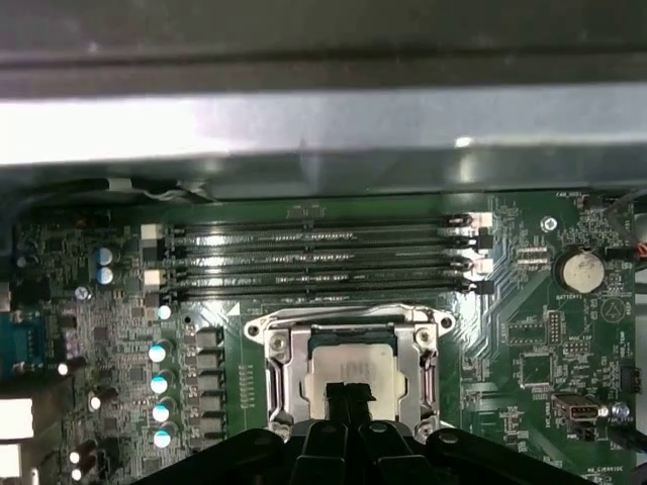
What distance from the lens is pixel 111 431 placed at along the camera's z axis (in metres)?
0.20

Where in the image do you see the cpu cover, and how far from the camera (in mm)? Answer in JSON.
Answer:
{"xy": [283, 376], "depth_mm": 191}

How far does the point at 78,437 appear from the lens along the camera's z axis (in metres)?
0.20

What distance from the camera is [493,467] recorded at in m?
0.09

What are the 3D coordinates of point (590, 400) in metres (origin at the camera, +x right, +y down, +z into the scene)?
(0.130, 0.074, 0.191)

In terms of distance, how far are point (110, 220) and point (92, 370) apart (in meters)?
0.07

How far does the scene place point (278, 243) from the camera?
0.632ft

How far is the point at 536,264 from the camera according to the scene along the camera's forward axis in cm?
19.7

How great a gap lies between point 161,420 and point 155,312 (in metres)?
0.05

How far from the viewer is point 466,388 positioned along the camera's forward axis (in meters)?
0.20

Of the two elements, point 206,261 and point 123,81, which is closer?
point 123,81

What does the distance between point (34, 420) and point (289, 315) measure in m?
0.12

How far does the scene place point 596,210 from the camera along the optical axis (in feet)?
0.64

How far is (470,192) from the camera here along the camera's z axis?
0.19m

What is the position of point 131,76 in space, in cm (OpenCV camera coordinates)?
(-2.1, -1.9, 4.4)

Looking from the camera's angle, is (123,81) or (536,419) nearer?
(123,81)

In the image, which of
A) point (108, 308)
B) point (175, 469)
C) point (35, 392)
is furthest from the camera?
point (108, 308)

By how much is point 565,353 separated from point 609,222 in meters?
0.07
